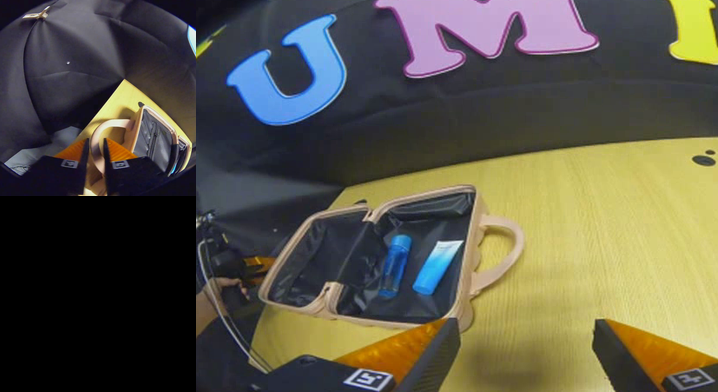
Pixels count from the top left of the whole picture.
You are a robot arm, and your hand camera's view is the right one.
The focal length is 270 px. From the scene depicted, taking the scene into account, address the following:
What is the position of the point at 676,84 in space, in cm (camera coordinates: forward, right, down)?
(35.9, 43.6, -31.6)

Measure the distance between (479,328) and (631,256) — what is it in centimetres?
23.7

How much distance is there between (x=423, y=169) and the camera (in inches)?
27.02

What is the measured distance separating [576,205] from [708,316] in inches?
12.03

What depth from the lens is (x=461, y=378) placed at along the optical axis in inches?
9.30

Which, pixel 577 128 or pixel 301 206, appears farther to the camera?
pixel 301 206

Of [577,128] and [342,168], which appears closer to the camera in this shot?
[577,128]

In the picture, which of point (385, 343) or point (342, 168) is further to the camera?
point (342, 168)

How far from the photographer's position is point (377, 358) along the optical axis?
90 mm

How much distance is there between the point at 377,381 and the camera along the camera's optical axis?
0.213ft

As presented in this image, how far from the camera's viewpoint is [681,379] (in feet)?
0.125

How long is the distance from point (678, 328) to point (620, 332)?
0.204m

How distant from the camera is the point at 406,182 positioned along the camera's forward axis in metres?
0.687

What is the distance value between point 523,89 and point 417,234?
375 millimetres

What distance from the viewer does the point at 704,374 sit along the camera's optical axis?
0.112ft

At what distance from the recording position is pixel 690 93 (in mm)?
358

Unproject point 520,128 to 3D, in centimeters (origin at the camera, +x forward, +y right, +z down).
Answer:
(55.3, 13.3, -17.3)
